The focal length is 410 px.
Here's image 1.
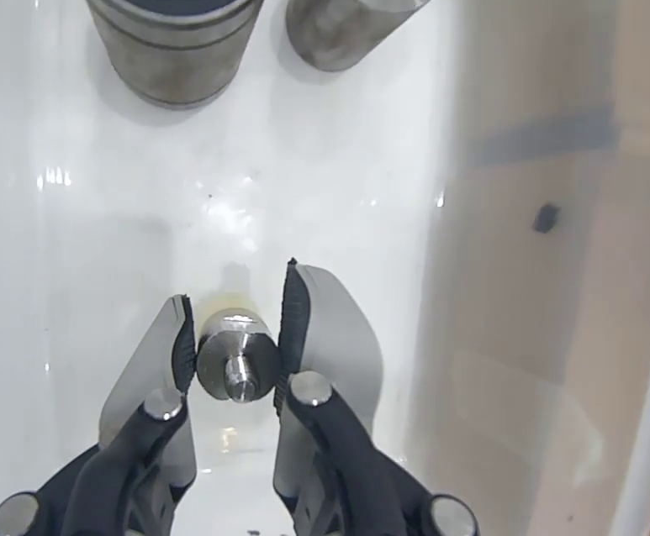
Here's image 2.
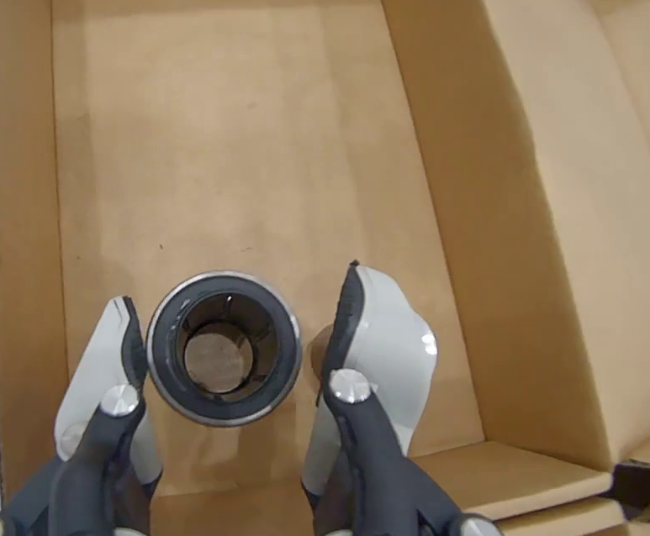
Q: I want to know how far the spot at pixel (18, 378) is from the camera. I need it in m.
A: approximately 0.121 metres
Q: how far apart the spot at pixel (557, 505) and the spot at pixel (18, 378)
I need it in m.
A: approximately 0.201 metres
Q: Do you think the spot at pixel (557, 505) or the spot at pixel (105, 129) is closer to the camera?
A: the spot at pixel (557, 505)
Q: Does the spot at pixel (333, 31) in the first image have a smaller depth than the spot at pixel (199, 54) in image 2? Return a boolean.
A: true
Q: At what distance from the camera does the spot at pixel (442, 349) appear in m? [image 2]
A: approximately 0.221 metres
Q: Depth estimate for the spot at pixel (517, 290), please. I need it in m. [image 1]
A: approximately 0.157 metres
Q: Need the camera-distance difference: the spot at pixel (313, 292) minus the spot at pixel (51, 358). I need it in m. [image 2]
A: approximately 0.061 metres
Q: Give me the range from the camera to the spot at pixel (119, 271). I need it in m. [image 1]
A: approximately 0.153 metres
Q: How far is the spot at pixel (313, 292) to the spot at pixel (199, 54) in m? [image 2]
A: approximately 0.153 metres
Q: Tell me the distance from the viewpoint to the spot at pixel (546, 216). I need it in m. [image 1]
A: approximately 0.147 metres
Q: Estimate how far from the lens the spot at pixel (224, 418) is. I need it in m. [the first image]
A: approximately 0.174 metres
